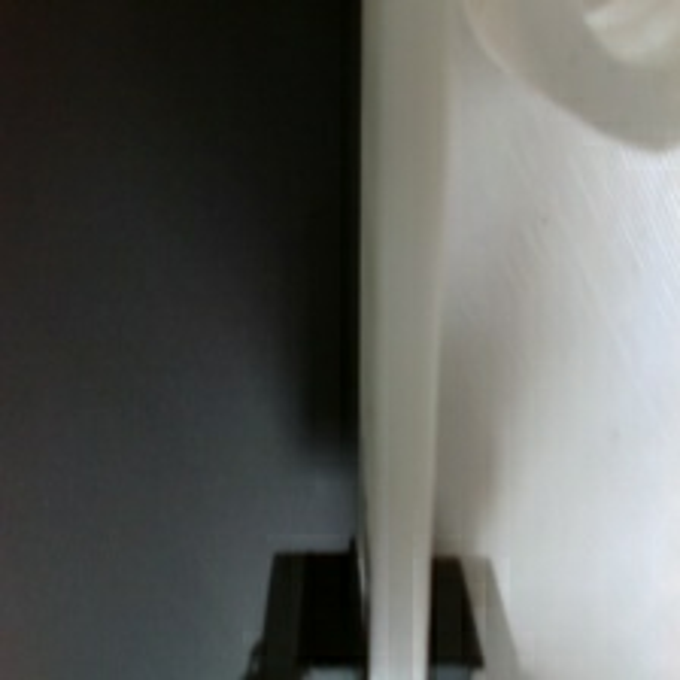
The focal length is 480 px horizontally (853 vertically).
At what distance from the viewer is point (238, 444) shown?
0.108 m

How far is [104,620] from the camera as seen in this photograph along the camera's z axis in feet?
0.388

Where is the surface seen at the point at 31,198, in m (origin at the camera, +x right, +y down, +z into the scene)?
(-0.063, -0.015, 0.096)

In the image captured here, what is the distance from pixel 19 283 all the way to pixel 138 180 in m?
0.029

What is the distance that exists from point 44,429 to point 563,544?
115 mm

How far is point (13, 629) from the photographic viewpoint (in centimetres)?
11.9

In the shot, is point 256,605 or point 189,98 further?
point 256,605

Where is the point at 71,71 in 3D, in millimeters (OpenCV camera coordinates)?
(-52, -28, 91)

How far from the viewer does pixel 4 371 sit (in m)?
0.104

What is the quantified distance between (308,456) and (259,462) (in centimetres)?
1.1

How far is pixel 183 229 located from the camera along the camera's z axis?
0.320 feet

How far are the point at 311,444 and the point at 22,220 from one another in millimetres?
64

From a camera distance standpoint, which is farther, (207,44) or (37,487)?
(37,487)

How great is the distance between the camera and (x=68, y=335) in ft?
0.336

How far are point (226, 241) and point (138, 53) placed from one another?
25mm

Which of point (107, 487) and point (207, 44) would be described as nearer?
point (207, 44)

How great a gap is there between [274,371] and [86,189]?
1.68 inches

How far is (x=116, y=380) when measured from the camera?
105 millimetres

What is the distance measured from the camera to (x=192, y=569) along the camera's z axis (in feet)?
0.377

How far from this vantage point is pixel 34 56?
90 mm

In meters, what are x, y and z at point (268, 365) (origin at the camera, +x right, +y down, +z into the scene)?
(-0.017, 0.004, 0.104)
